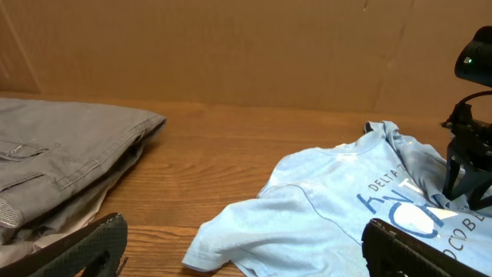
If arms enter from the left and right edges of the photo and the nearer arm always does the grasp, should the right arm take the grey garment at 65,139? no
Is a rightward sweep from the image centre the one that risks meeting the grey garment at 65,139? no
